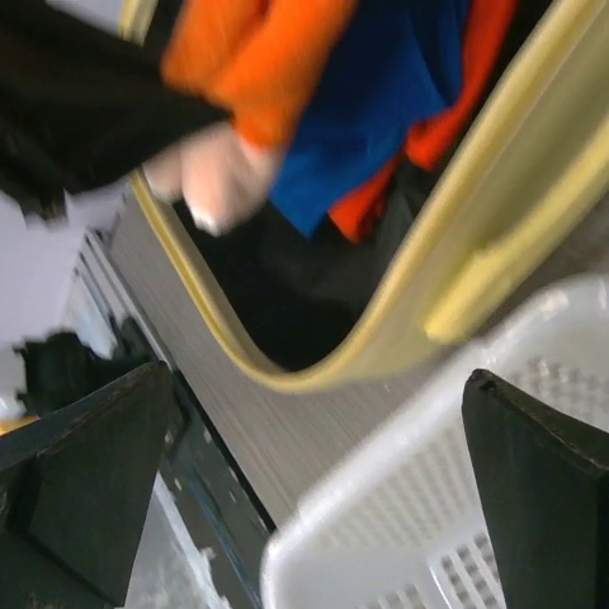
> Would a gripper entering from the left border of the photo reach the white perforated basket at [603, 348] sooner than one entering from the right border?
no
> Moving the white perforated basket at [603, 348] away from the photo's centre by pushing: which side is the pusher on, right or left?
left
